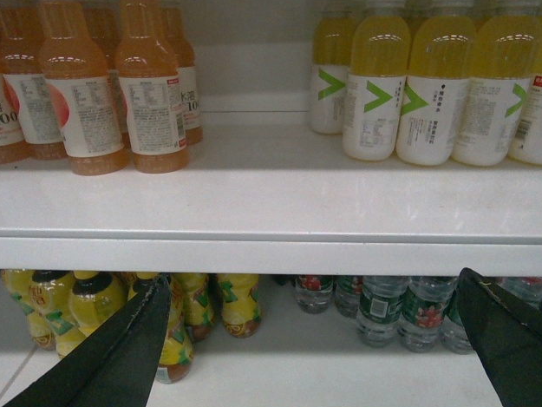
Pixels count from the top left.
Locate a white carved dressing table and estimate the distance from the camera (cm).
I don't see the white carved dressing table anywhere in the frame.
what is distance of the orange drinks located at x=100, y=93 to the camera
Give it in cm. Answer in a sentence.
I'd estimate 37.8 centimetres.
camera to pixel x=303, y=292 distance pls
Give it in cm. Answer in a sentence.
I'd say 59.5 centimetres.
